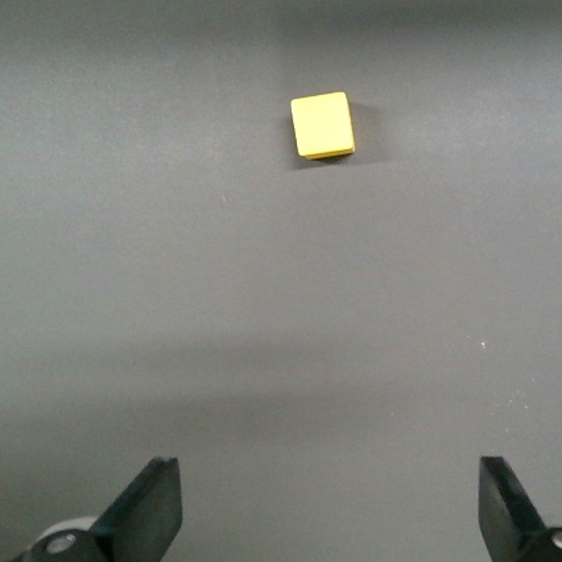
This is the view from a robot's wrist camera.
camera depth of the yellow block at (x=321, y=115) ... 45 centimetres
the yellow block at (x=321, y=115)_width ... 5 centimetres
